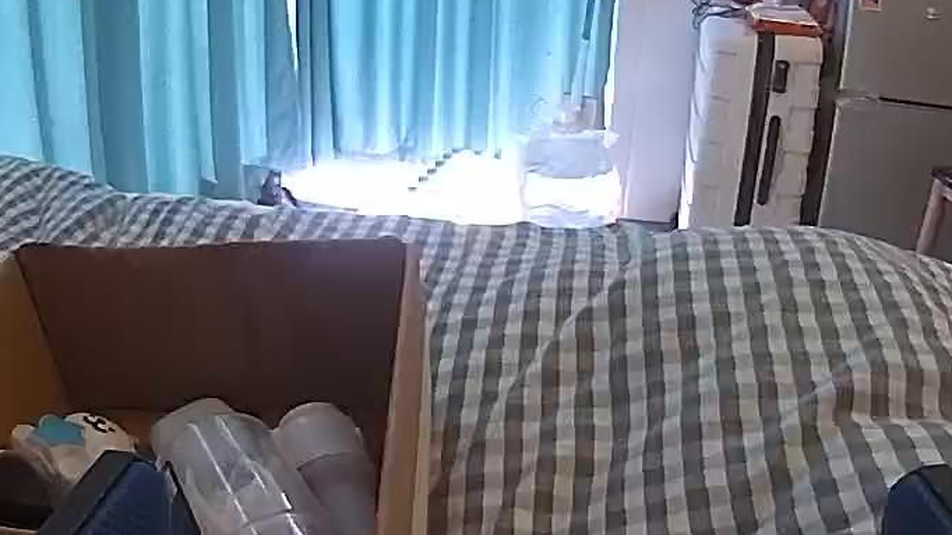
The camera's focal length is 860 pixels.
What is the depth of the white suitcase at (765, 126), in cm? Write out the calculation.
Real size ≈ 28.9 cm
Edges: (690, 119), (814, 132)
Apparent size = √((814 - 690)² + (132 - 119)²) = 125 px
Depth = focal length × real size / apparent size = 860 × 28.9 / 125 = 198.8 cm
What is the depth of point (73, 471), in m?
0.340
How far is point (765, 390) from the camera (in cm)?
38.6
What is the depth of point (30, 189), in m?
0.685
